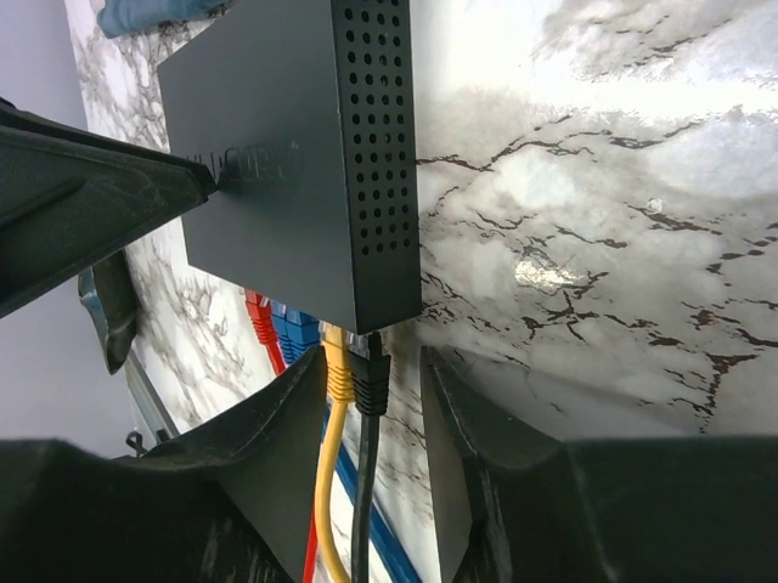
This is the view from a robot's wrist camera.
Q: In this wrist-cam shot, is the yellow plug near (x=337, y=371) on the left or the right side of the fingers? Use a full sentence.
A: To bring the tool in line with the yellow plug near (x=337, y=371), nudge it left.
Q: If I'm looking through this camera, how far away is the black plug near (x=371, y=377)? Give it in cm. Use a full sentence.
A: The distance between the lens and the black plug near (x=371, y=377) is 15.3 cm.
